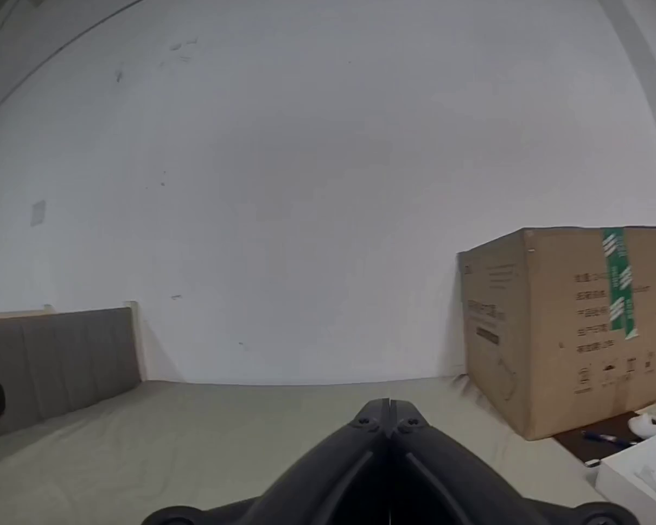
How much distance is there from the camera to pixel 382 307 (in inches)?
47.11

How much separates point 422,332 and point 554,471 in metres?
0.793

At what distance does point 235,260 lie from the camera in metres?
1.313

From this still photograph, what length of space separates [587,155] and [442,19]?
3.399ft

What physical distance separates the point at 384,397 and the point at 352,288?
1.448ft

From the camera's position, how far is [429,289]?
1169mm

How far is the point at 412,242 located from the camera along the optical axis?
3.908ft

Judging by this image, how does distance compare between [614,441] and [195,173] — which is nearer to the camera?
[614,441]

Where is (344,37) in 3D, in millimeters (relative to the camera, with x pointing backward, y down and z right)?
(-1305, -1135, 33)

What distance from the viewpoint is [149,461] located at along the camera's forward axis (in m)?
0.579

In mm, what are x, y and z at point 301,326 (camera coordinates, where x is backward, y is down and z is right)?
(-1246, 259, -113)

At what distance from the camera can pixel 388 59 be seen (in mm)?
1256

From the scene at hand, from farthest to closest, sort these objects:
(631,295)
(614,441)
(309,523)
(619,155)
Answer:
(619,155) > (631,295) > (614,441) > (309,523)

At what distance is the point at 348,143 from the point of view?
1260mm

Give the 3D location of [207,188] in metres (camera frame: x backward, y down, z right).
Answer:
(-1.360, -0.341, -0.567)

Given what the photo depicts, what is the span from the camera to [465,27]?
1.204 meters

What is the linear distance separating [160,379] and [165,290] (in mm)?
435

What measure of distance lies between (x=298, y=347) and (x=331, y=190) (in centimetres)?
65.7

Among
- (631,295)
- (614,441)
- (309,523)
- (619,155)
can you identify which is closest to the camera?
(309,523)

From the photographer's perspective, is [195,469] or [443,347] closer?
[195,469]

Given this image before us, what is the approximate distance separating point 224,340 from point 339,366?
1.691ft

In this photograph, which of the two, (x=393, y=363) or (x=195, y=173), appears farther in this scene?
(x=195, y=173)

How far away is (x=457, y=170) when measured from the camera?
1174 millimetres
